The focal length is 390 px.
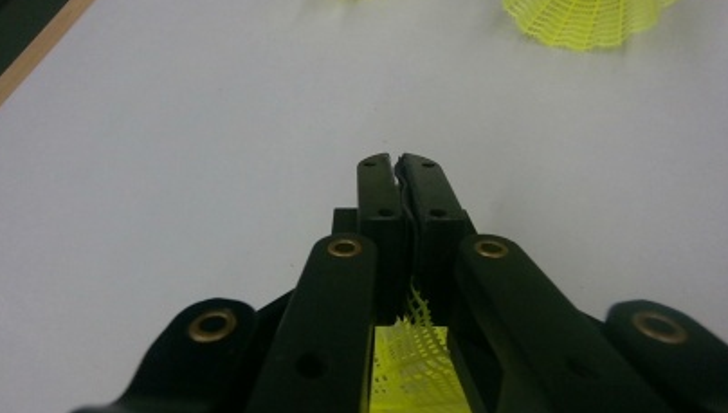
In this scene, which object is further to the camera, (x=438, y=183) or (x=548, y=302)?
(x=438, y=183)

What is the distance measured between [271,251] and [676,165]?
153mm

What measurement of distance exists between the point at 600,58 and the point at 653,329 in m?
0.14

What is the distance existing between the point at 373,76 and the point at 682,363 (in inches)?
6.53

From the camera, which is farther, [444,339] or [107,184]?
[107,184]

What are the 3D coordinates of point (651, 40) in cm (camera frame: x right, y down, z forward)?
(11.5, -6.6, 15.3)

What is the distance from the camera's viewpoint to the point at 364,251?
78 millimetres

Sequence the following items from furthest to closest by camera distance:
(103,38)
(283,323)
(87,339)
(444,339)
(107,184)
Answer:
1. (103,38)
2. (107,184)
3. (87,339)
4. (444,339)
5. (283,323)

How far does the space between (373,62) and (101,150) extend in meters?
0.17

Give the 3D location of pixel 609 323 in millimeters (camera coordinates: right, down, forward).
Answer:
(39, 19, 61)

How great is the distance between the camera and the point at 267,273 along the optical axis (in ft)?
0.53

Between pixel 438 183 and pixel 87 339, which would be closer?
pixel 438 183

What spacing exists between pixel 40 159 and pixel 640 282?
1.061 feet

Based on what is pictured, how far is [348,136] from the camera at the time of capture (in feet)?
0.59

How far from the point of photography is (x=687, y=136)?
0.438ft

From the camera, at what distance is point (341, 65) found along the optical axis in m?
0.20

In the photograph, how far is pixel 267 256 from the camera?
6.49 inches

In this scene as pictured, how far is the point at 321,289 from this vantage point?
0.220 feet

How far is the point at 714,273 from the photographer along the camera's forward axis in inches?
4.51

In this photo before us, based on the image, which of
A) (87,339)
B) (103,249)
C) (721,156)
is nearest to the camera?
(721,156)

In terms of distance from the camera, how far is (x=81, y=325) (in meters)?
0.18

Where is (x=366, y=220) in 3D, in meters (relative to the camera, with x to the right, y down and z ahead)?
(0.001, 0.003, 0.085)

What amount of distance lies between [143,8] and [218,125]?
16.3 cm
